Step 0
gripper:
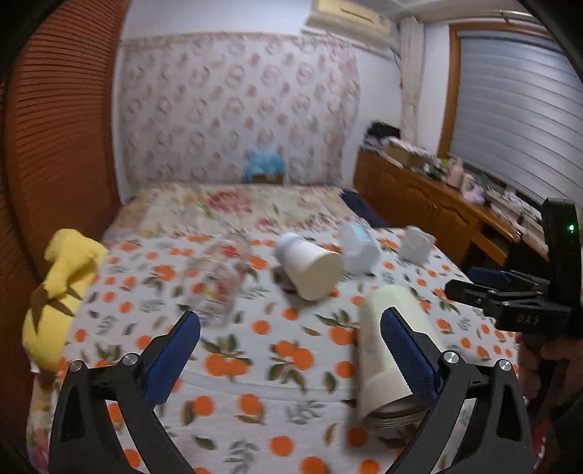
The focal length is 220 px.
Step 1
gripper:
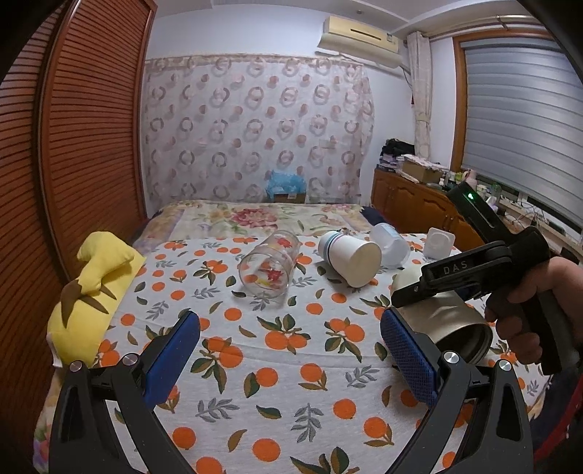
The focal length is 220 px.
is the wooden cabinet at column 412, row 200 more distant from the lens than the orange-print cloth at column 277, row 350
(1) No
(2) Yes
2
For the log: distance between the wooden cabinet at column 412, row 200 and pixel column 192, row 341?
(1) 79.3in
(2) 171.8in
1
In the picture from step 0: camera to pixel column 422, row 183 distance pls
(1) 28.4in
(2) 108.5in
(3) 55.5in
3
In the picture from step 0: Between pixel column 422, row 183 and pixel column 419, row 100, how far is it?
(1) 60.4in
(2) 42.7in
2
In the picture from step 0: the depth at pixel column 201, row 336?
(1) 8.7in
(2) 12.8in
1
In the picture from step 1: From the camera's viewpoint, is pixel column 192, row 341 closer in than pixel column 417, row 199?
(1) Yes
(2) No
1
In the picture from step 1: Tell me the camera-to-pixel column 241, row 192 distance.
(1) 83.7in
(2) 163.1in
1
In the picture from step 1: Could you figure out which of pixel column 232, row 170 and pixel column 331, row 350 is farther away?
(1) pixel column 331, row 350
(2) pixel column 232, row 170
2
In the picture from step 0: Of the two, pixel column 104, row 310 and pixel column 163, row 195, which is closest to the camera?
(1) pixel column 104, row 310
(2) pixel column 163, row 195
1
